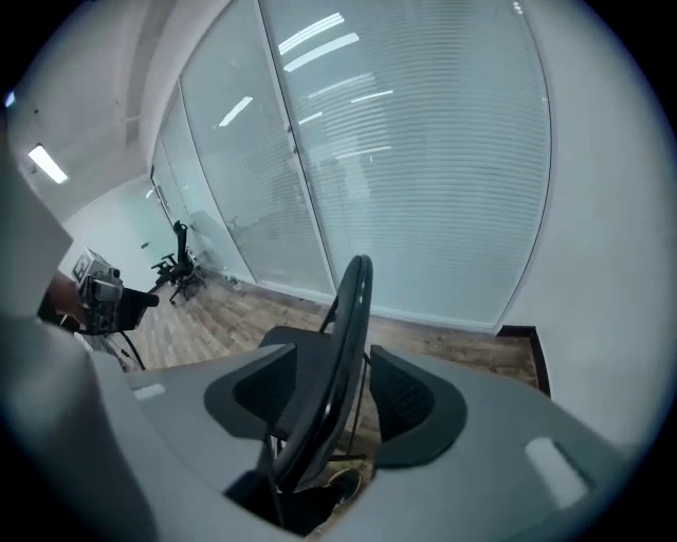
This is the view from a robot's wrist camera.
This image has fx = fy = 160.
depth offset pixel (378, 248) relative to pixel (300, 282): -19.6 in
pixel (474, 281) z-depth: 26.1 in
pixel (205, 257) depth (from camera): 90.3 in
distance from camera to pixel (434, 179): 20.9 in
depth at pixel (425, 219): 25.1 in
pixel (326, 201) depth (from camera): 31.9 in
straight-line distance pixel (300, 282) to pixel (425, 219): 40.9 in
